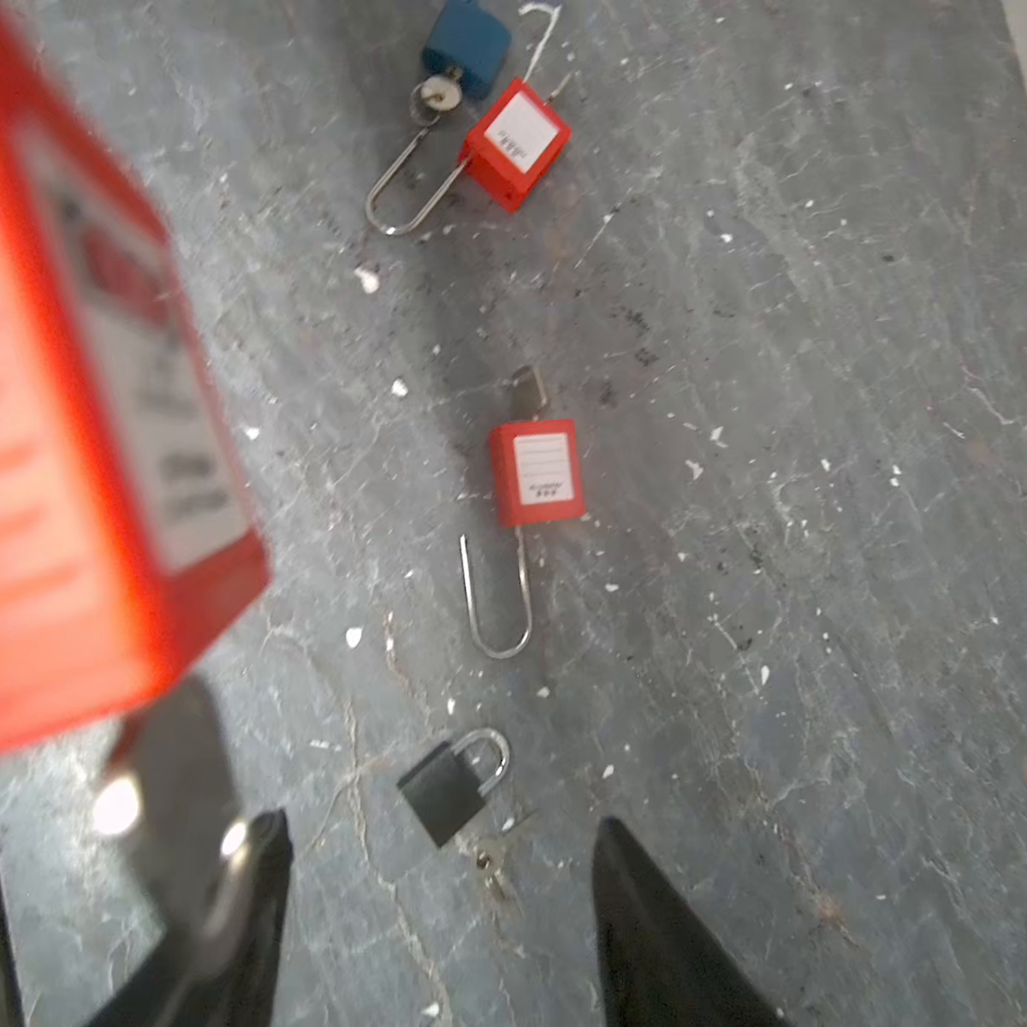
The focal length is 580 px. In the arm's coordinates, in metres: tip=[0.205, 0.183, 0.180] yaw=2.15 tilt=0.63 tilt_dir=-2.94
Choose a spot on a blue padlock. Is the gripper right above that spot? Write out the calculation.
Blue padlock: pixel (465, 44)
Going straight down, the gripper lands at: (333, 680)
Gap right in the picture ≈ 0.060 m
Gap up in the picture ≈ 0.294 m
Picture right, in the arm's axes = (cos(yaw), sin(yaw)) = (cos(2.15), sin(2.15)) = (-0.547, 0.837)
Picture up, in the arm's axes = (-sin(yaw), cos(yaw)) = (-0.837, -0.547)
Move = gap right × picture right + gap up × picture up = 0.060 × (-0.547, 0.837) + 0.294 × (-0.837, -0.547) = (-0.279, -0.111) m
Goal = tip + move = (0.205, 0.183) + (-0.279, -0.111) = (-0.074, 0.072) m
Distance to move = √((-0.279)² + (-0.111)²) = 0.300 m
Lined up (within 0.02 m)? 0.300 ≥ 0.02, so no
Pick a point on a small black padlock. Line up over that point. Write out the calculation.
Small black padlock: pixel (452, 786)
Going straight down, the gripper lands at: (333, 680)
Gap right in the picture ≈ 0.052 m
Gap up in the picture ≈ -0.045 m
Picture right, in the arm's axes = (cos(yaw), sin(yaw)) = (cos(2.15), sin(2.15)) = (-0.547, 0.837)
Picture up, in the arm's axes = (-sin(yaw), cos(yaw)) = (-0.837, -0.547)
Move = gap right × picture right + gap up × picture up = 0.052 × (-0.547, 0.837) + (-0.045) × (-0.837, -0.547) = (0.009, 0.068) m
Goal = tip + move = (0.205, 0.183) + (0.009, 0.068) = (0.214, 0.251) m
Distance to move = √(0.009² + 0.068²) = 0.069 m
Lined up to begin with (within 0.02 m)? 0.069 ≥ 0.02, so no
